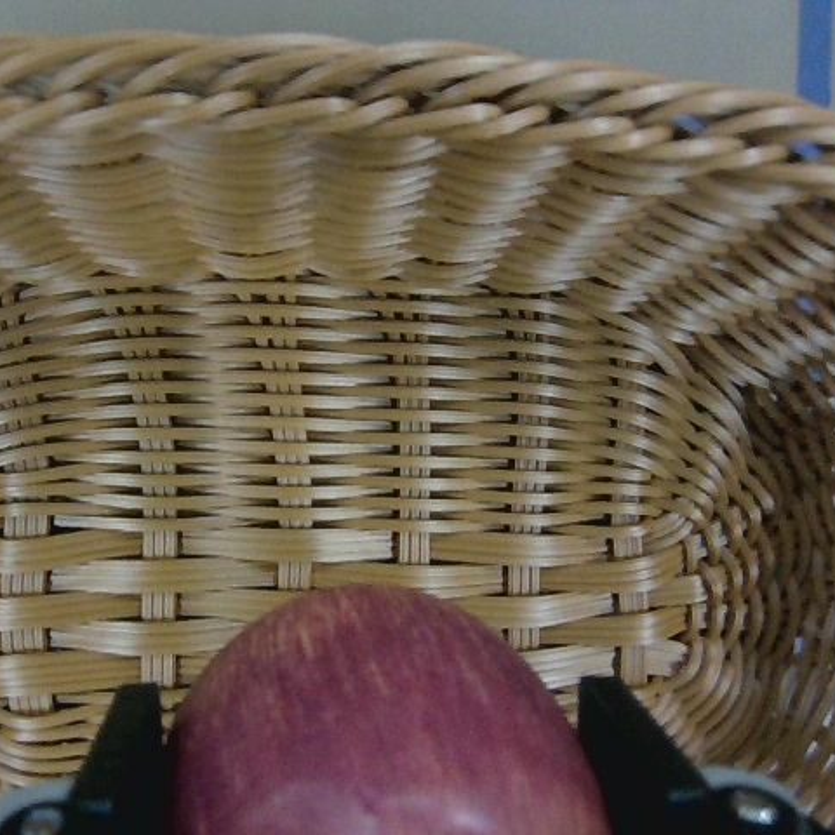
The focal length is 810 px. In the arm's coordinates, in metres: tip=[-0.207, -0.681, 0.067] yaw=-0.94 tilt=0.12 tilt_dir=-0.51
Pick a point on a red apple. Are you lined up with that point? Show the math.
Red apple: at (366, 712)
Spot straight below the gripper: (365, 708)
Gap right in the picture ≈ -0.004 m
Gap up in the picture ≈ 0.009 m
Picture right, in the arm's axes = (cos(yaw), sin(yaw)) = (cos(-0.94), sin(-0.94)) = (0.590, -0.808)
Picture up, in the arm's axes = (-sin(yaw), cos(yaw)) = (0.808, 0.590)
Move = gap right × picture right + gap up × picture up = -0.004 × (0.590, -0.808) + 0.009 × (0.808, 0.590) = (0.005, 0.009) m
New position = tip + move = (-0.207, -0.681) + (0.005, 0.009) = (-0.202, -0.672) m
Distance to move = √(0.005² + 0.009²) = 0.010 m
Lined up (within 0.02 m)? 0.010 < 0.02, so yes
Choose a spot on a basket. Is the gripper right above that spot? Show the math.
Basket: at (153, 334)
Spot straight below the gripper: (365, 708)
Gap right in the picture ≈ -0.042 m
Gap up in the picture ≈ 0.076 m
Picture right, in the arm's axes = (cos(yaw), sin(yaw)) = (cos(-0.94), sin(-0.94)) = (0.590, -0.808)
Picture up, in the arm's axes = (-sin(yaw), cos(yaw)) = (0.808, 0.590)
Move = gap right × picture right + gap up × picture up = -0.042 × (0.590, -0.808) + 0.076 × (0.808, 0.590) = (0.037, 0.079) m
New position = tip + move = (-0.207, -0.681) + (0.037, 0.079) = (-0.170, -0.602) m
Distance to move = √(0.037² + 0.079²) = 0.087 m
Lined up (within 0.02 m)? 0.087 ≥ 0.02, so no
